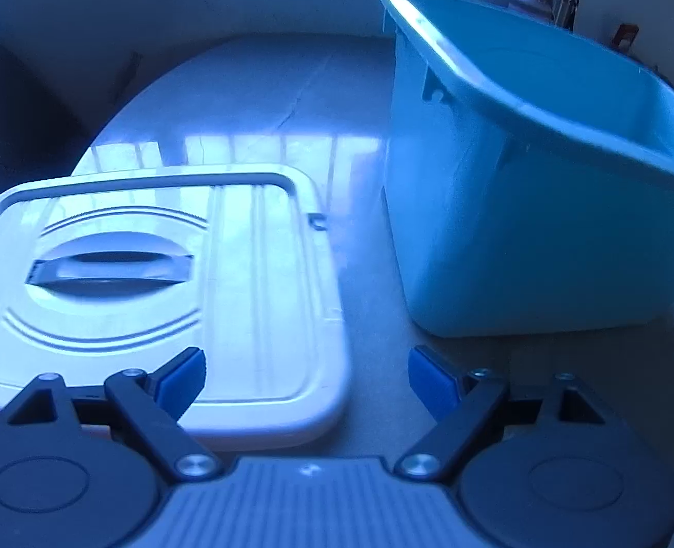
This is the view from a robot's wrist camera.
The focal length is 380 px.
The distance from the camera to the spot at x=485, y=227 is 159 millimeters.
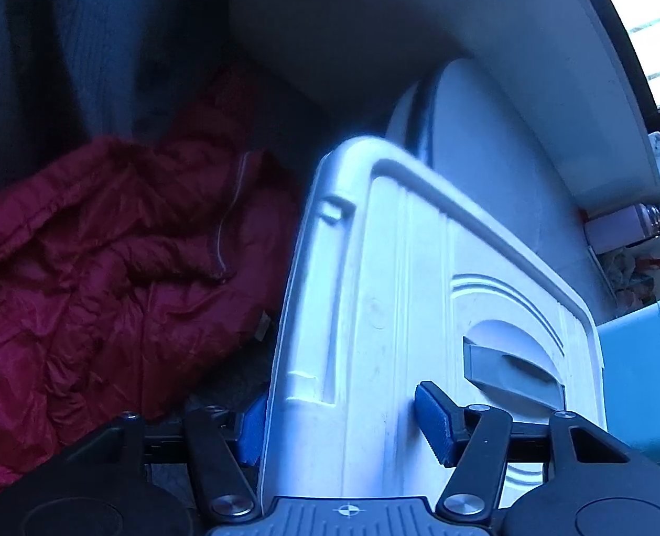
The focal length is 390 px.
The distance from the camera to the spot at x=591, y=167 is 708 millimeters.
